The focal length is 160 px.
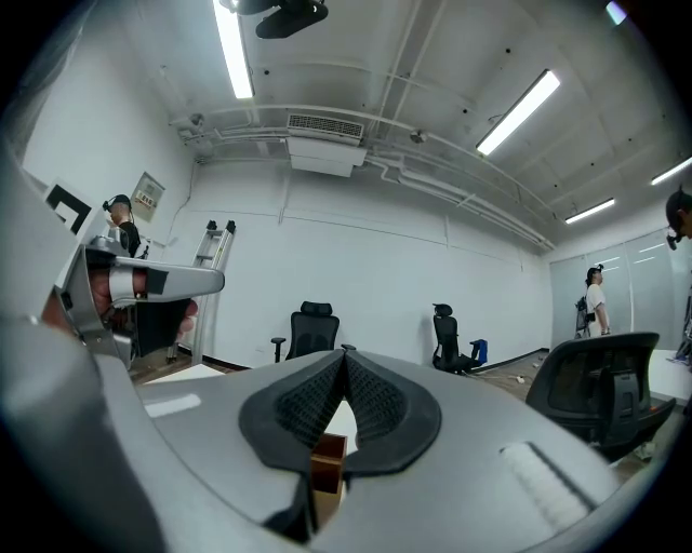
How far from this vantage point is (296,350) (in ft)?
10.55

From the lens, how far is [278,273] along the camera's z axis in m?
4.45

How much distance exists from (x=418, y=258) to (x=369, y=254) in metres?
1.70

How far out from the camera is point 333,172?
472.2 cm

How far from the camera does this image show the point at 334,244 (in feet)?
15.74

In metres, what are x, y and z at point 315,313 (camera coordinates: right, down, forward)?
(-0.624, 1.006, 3.840)

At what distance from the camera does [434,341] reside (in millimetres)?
4632

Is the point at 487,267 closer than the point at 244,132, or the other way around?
the point at 244,132

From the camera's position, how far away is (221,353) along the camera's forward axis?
12.579 ft

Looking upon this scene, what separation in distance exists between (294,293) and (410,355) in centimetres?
389.1

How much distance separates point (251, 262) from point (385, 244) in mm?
4034

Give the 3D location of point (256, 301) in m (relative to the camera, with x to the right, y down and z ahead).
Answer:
(-2.329, 0.838, 4.234)

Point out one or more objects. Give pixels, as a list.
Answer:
- container (323,461)

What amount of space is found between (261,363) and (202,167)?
742.8cm

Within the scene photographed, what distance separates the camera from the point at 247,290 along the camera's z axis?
425.6 centimetres

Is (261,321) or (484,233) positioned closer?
(261,321)

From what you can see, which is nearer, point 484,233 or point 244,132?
point 244,132

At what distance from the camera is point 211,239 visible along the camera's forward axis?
4.34 metres
